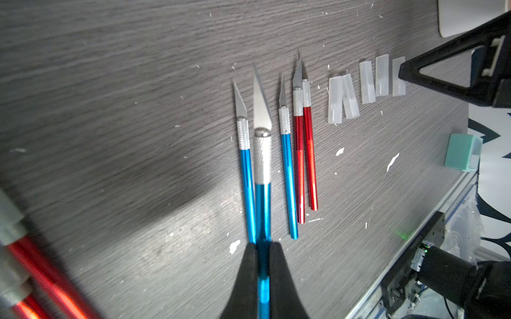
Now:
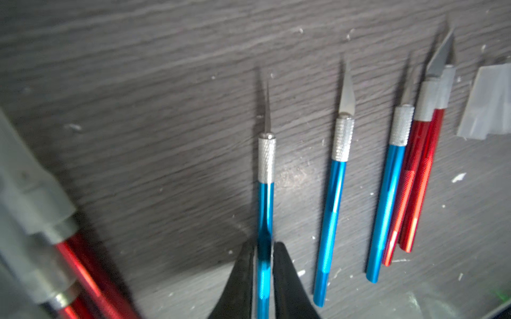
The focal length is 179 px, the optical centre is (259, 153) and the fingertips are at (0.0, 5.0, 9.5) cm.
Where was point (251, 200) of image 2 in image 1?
[182, 189]
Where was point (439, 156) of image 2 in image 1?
[321, 138]
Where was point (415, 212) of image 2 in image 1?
[312, 180]
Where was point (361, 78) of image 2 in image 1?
[249, 92]
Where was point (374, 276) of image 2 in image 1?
[295, 233]
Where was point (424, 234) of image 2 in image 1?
[327, 196]
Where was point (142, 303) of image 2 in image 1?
[95, 295]
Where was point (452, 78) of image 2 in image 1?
[309, 87]
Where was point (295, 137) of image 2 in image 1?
[209, 137]
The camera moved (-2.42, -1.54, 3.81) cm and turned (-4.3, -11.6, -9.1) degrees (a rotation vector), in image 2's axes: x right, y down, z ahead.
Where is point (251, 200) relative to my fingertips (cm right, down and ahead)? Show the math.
Same point in image 1: (182, 189)
Lens distortion: small
Without the rotation = (182, 189) rotated by (4.3, 11.6, 9.1) degrees = (219, 164)
Shift in y = 164 - 200 = -36 px
Pixels from centre = 164 - 153 = 11 px
Depth = (focal length × move down - pixels from centre × move ahead) / shift = (179 × (-1.54) - 11 × 3.81) / (-36) = (-275.66 - 41.91) / (-36) = -317.57 / (-36) = 8.8 cm
Right of the camera = (x - centre x) × depth / focal length = (251 - 259) × 8.8 / 179 = -0.4 cm
Down from the camera = (y - centre y) × depth / focal length = (200 - 153) × 8.8 / 179 = 2.3 cm
From the fingertips = (right, down, depth) - fingertips = (-0.4, 2.3, 8.8) - (0.0, 5.0, 9.5) = (-0.4, -2.7, -0.7) cm
Between the fingers? no
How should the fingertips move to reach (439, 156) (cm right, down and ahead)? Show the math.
Same point in image 1: (321, 138)
Lens distortion: small
Without the rotation = (321, 138) rotated by (4.3, 11.6, 9.1) degrees = (369, 136)
Shift in x = 369 - 439 = -70 px
Pixels from centre = 369 - 259 = 110 px
Depth = (focal length × move right - pixels from centre × move ahead) / shift = (179 × (-2.42) - 110 × 3.81) / (-70) = (-433.18 - 419.1) / (-70) = -852.28 / (-70) = 12.2 cm
Right of the camera = (x - centre x) × depth / focal length = (439 - 259) × 12.2 / 179 = 12.3 cm
Down from the camera = (y - centre y) × depth / focal length = (156 - 153) × 12.2 / 179 = 0.2 cm
From the fingertips = (right, down, depth) - fingertips = (12.3, 0.2, 12.2) - (0.0, 5.0, 9.5) = (12.3, -4.8, 2.7) cm
Between the fingers? no
